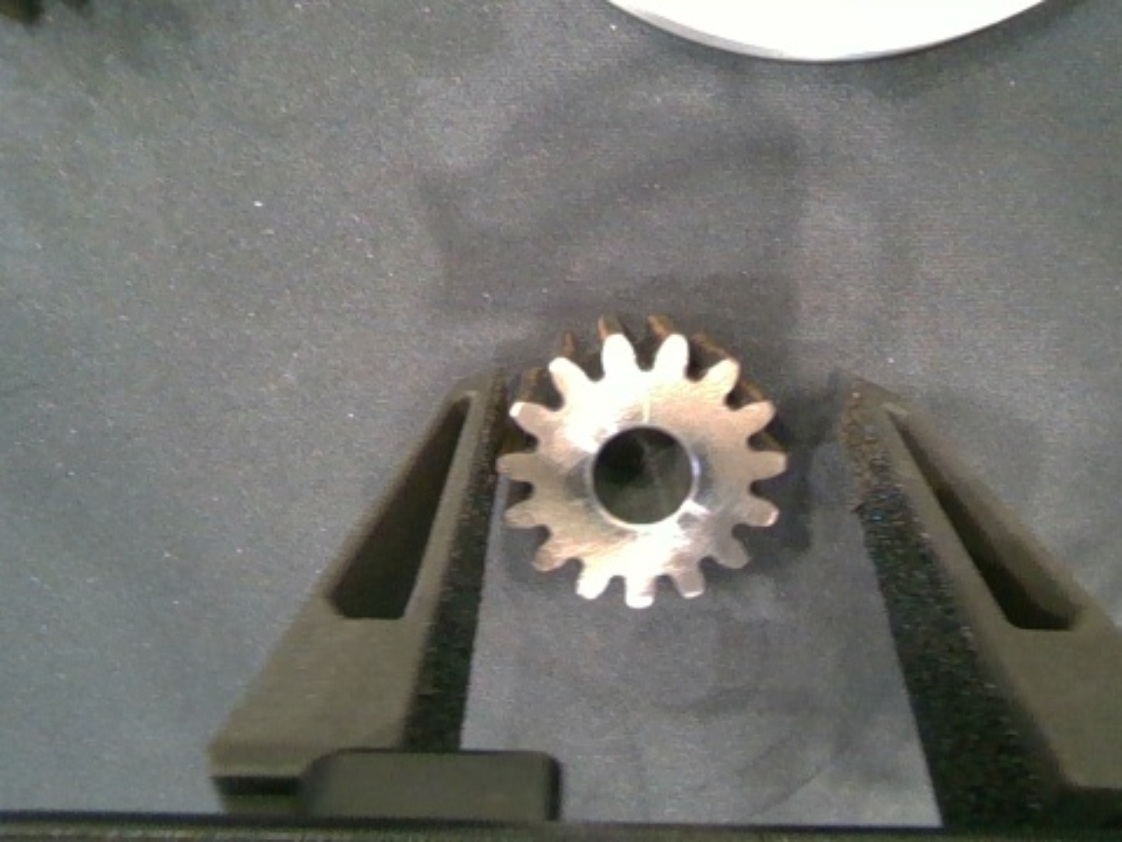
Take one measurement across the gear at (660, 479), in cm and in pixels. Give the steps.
True size ≈ 3.4 cm
Edges: (539, 403), (733, 525)
Apparent size = √((733 − 539)² + (525 − 403)²) = 229 px
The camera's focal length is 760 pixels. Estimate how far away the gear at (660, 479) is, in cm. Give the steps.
Depth = focal length × true size ÷ apparent size = 760 × 3.4 ÷ 229 = 11.3 cm
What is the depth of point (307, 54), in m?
0.115
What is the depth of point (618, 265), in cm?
12.6
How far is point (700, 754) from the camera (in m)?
0.153
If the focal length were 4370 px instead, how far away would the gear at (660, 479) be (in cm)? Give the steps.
Depth = focal length × true size ÷ apparent size = 4370 × 3.4 ÷ 229 = 64.9 cm
